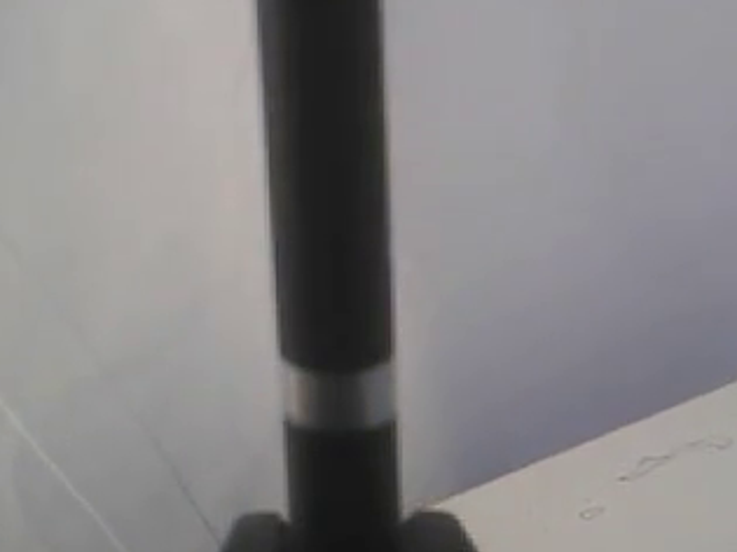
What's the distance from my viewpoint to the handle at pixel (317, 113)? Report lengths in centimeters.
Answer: 8.6
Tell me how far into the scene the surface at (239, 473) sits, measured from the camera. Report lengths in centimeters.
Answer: 56.0
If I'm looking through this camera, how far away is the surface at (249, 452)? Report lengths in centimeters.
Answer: 55.4
